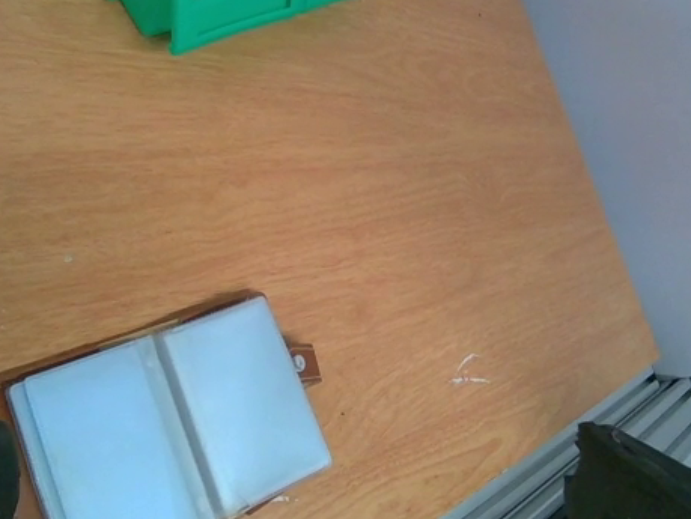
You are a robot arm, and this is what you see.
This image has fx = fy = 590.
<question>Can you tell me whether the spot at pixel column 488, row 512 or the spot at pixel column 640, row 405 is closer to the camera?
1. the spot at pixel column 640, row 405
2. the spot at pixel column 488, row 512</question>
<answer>2. the spot at pixel column 488, row 512</answer>
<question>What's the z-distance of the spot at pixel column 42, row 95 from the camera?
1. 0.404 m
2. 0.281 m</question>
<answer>2. 0.281 m</answer>
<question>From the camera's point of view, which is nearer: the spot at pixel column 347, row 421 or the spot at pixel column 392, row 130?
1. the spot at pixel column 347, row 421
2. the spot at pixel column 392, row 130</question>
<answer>1. the spot at pixel column 347, row 421</answer>
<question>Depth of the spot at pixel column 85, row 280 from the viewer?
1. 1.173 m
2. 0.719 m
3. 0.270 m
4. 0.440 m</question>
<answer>3. 0.270 m</answer>
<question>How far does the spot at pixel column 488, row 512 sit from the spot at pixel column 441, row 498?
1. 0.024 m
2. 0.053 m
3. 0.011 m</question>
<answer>2. 0.053 m</answer>
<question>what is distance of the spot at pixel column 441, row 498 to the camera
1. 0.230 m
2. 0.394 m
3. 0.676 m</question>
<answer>2. 0.394 m</answer>
